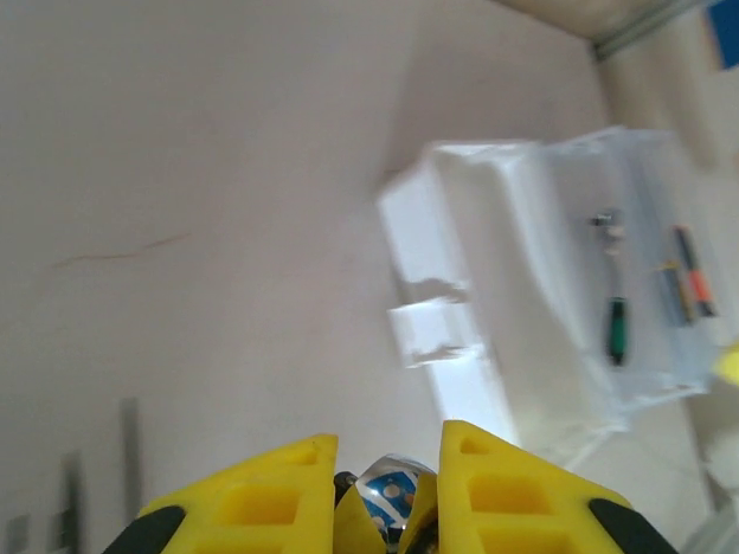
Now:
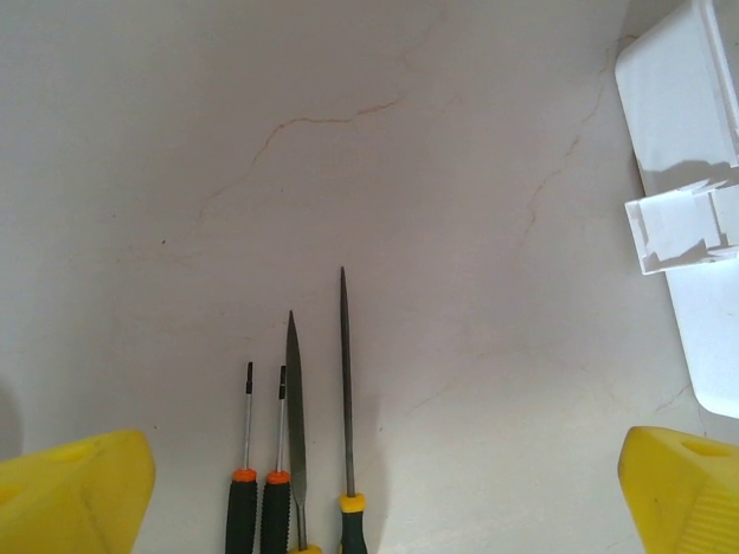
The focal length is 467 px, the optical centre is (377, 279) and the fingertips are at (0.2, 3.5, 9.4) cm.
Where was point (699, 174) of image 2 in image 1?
[439, 290]
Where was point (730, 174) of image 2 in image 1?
[459, 293]
